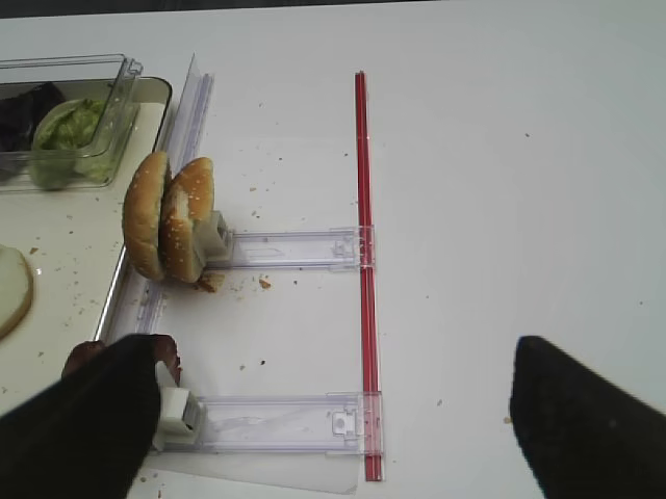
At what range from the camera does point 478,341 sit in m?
0.357

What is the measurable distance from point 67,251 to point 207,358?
0.160 metres

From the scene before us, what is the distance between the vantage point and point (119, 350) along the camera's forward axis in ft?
0.348

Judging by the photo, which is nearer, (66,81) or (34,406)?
(34,406)

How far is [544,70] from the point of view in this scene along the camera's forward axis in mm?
537

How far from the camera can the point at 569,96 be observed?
0.511 metres

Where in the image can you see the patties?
[84, 359]

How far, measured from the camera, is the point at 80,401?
87 millimetres

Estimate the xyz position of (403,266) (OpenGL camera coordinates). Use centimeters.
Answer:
(5.3, -2.6, -39.7)

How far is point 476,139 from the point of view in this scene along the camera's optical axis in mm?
479

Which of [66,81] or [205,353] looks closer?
[205,353]

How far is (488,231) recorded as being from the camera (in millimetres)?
414

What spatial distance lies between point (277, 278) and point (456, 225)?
15.3 cm

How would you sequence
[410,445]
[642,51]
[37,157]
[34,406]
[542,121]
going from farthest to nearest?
[642,51] > [542,121] > [37,157] > [410,445] > [34,406]

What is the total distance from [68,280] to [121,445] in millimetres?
342

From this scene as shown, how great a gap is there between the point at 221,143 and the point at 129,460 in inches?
16.21

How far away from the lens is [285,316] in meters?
0.375

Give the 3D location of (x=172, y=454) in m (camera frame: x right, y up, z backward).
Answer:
(-0.102, -0.138, -0.320)
